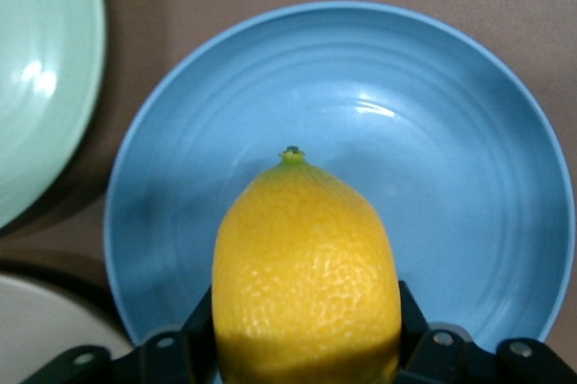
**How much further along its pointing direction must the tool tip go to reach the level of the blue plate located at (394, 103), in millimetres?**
~16 mm

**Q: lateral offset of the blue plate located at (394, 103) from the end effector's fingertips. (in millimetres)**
right 35 mm

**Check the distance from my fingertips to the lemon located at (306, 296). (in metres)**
~0.065 m

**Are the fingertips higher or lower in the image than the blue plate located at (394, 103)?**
lower

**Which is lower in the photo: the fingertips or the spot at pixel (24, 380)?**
the spot at pixel (24, 380)

